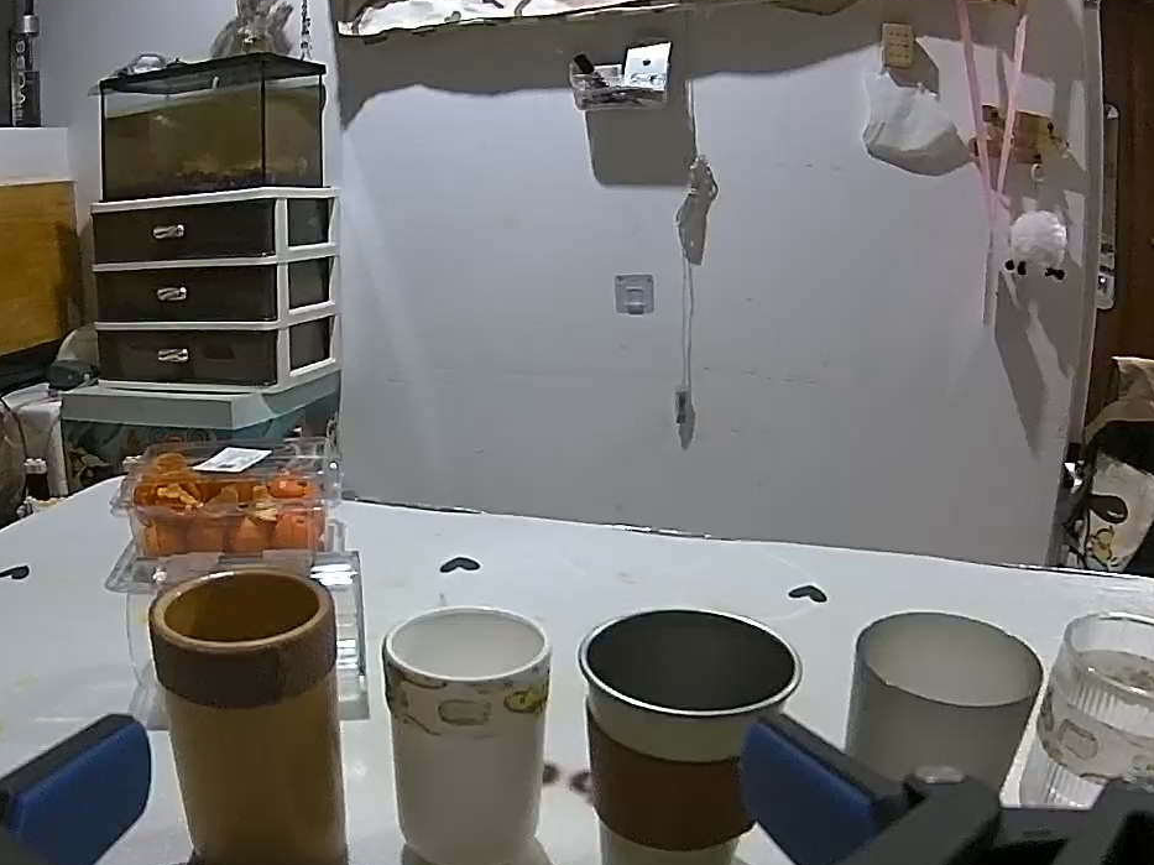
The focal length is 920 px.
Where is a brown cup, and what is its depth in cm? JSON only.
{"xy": [252, 725], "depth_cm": 32.4}
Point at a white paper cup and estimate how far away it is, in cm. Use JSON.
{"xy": [464, 735], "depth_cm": 33.3}
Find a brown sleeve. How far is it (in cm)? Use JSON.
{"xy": [672, 801], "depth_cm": 31.7}
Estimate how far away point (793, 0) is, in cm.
106.6
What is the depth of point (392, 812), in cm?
41.0
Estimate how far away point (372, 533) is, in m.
0.75
